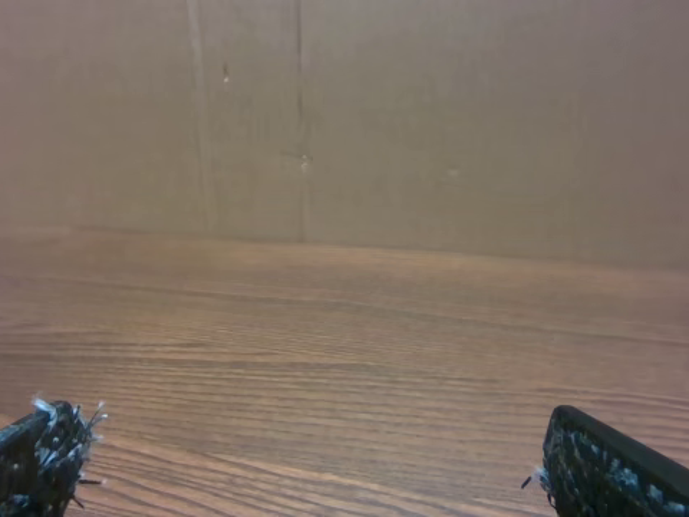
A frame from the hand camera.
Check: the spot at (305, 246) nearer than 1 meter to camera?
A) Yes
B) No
A)
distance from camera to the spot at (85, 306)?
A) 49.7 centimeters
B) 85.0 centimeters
A)
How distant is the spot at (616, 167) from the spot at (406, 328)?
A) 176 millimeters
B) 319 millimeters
B)
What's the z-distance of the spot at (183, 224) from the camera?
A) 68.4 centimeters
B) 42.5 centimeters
A)
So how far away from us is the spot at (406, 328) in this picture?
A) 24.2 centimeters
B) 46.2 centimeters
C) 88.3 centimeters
B)
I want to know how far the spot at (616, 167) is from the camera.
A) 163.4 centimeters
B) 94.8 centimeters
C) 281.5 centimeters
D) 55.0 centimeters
D)
